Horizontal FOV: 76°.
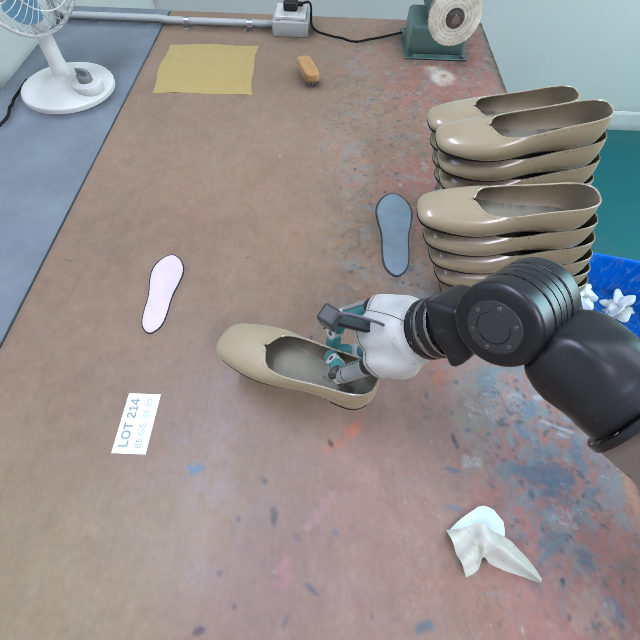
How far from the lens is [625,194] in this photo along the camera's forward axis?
1.957m

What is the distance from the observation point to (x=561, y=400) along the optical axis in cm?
28.4

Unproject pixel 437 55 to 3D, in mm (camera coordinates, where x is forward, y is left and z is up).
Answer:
(1113, -319, 717)

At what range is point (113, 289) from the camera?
690mm

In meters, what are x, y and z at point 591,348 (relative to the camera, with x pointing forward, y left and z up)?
(0.265, -0.175, -0.018)

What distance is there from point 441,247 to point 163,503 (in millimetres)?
493

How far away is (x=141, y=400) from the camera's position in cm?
58.8

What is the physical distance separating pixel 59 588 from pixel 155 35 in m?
1.302

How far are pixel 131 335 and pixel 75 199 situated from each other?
1.168 feet

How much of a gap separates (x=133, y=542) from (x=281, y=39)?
1251mm

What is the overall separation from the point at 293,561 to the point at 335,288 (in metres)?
0.406

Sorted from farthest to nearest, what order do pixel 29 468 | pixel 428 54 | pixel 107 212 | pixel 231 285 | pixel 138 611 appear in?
1. pixel 428 54
2. pixel 107 212
3. pixel 231 285
4. pixel 29 468
5. pixel 138 611

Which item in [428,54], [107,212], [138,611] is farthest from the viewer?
[428,54]

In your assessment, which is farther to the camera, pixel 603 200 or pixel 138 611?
pixel 603 200

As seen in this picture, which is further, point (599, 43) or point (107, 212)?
point (599, 43)

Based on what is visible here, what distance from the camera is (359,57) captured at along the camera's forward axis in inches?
43.73

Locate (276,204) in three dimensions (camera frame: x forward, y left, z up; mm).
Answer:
(805, 85, 226)

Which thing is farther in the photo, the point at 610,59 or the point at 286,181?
the point at 610,59

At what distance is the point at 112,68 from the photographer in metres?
1.050

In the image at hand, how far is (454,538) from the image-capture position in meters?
0.495

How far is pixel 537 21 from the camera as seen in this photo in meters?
1.827

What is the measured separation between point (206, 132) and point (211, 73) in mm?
248

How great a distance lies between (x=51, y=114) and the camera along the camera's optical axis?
0.941 metres
